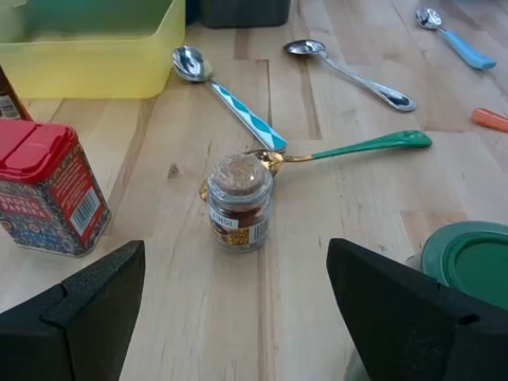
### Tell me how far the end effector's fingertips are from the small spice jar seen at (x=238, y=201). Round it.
~9 centimeters

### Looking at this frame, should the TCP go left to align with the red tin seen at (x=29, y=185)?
yes

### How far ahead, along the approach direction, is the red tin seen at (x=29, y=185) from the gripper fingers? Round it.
~8 centimeters

